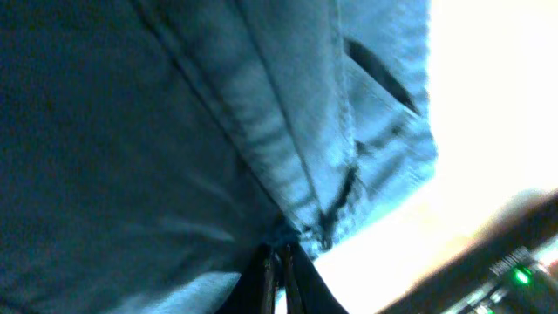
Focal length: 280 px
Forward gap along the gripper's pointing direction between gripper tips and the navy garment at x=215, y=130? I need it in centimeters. 1.6 cm
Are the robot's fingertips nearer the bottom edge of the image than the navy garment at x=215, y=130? yes
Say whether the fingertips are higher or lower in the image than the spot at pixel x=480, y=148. lower
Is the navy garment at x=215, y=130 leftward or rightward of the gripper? left
